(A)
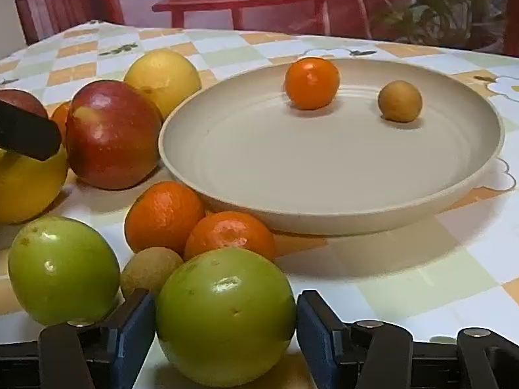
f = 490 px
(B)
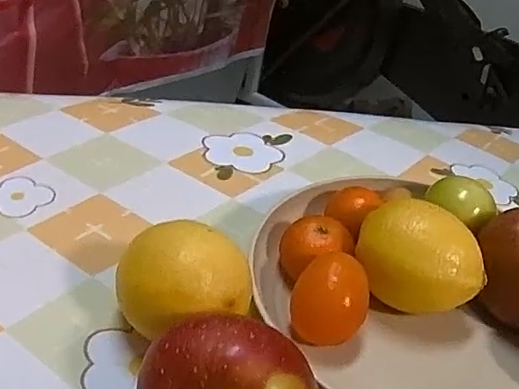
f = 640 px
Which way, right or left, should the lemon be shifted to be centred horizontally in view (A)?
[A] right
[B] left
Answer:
[A] right
